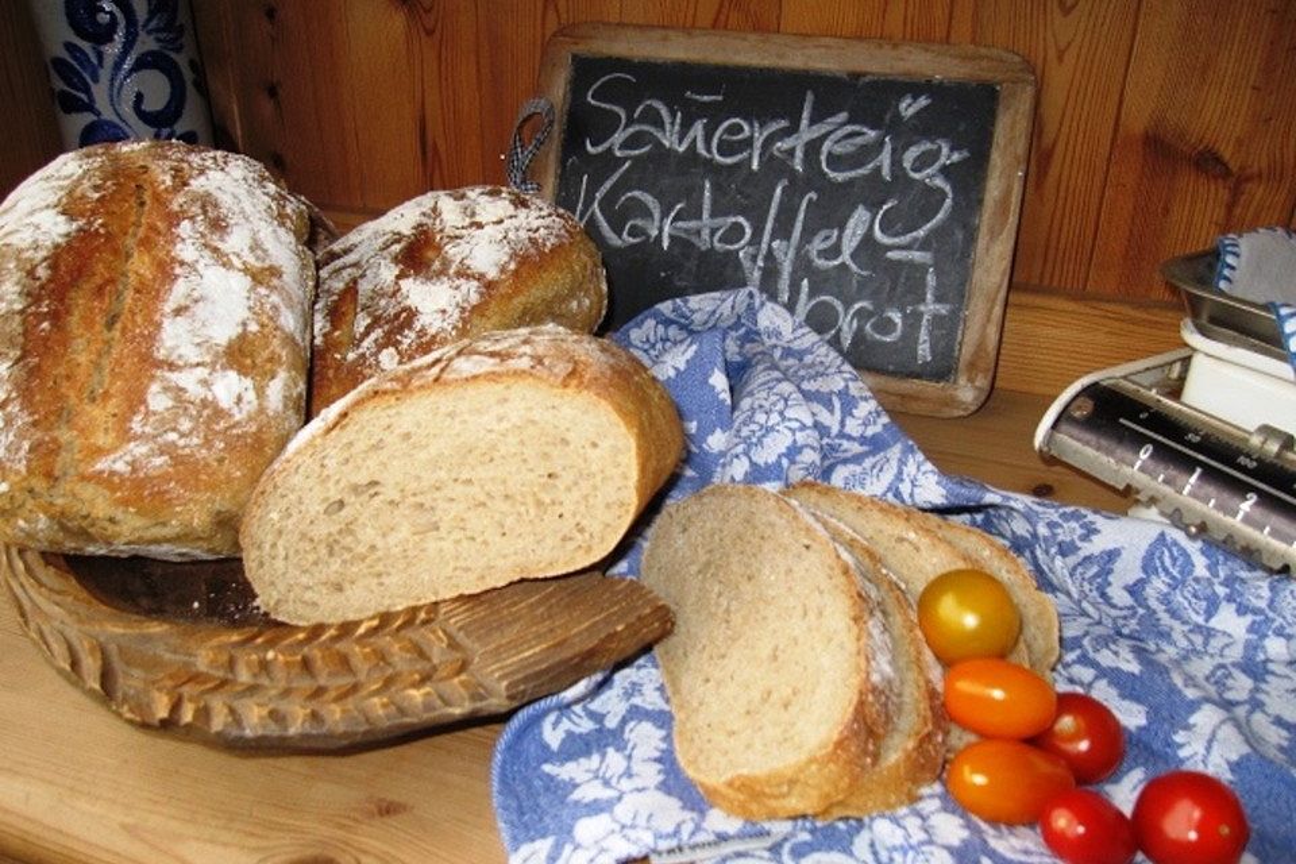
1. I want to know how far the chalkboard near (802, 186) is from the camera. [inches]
24.2 inches.
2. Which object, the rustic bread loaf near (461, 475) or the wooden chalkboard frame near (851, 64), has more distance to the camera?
The wooden chalkboard frame.
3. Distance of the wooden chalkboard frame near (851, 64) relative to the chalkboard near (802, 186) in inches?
2.2 inches.
